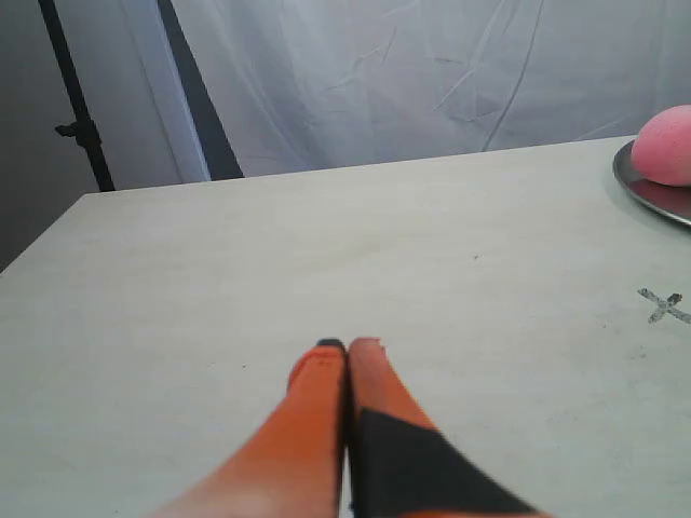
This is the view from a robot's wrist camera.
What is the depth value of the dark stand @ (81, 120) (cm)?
74.9 cm, roughly.
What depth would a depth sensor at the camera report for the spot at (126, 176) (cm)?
Somewhere near 106.0 cm.
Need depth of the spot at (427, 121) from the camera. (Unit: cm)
The camera is 79.5 cm from the spot at (427, 121).
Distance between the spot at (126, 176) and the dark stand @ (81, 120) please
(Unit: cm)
I'd say 32.0 cm.
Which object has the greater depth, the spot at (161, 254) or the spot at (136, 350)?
The spot at (161, 254), by depth.
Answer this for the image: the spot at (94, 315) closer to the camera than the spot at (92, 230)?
Yes
